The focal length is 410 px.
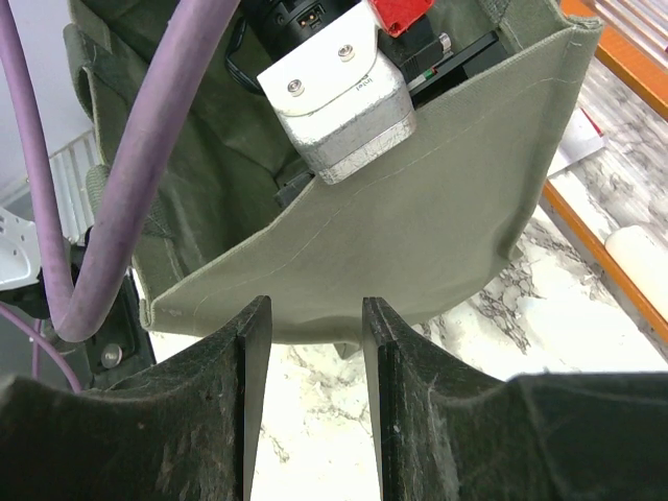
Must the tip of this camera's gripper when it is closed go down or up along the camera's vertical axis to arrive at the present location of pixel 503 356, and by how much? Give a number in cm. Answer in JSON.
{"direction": "down", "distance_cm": 8.2}

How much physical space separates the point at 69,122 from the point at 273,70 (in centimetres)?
65.0

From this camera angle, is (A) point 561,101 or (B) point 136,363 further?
(B) point 136,363

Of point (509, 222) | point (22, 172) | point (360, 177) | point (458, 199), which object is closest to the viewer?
point (360, 177)

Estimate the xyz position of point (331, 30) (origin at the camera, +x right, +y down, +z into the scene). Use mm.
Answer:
(-2, -76, 139)

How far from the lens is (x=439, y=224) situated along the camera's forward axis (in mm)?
237

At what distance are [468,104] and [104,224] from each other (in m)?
0.137

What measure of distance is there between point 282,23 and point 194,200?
0.124m

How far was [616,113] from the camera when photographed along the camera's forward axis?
0.435m

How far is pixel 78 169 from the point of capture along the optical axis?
0.647m

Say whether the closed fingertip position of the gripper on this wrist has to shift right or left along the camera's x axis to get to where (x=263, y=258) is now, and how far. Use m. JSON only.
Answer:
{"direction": "left", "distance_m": 0.025}

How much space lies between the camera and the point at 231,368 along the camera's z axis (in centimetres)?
9.0

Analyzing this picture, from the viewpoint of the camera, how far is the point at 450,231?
0.250m

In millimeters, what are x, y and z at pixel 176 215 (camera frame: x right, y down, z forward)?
(-91, -21, 235)

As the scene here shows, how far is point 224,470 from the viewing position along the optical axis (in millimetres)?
81

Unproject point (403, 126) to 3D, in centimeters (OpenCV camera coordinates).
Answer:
(2.3, -4.3, 14.1)

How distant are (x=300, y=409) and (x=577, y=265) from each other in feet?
1.041

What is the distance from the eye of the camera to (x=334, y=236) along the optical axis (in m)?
0.197

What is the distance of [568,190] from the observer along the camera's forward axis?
0.424 m

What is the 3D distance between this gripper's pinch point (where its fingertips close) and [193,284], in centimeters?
6.0

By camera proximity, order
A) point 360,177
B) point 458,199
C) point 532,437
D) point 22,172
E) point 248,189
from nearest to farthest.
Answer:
1. point 532,437
2. point 360,177
3. point 458,199
4. point 248,189
5. point 22,172

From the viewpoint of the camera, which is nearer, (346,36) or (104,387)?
(346,36)

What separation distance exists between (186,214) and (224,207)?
0.262 feet

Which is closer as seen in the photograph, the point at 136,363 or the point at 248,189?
the point at 248,189

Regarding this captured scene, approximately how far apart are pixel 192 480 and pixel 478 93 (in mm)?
158

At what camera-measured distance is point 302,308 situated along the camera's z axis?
0.795 ft

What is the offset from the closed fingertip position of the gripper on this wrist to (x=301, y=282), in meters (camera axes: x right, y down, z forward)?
(-0.011, -0.003, 0.066)
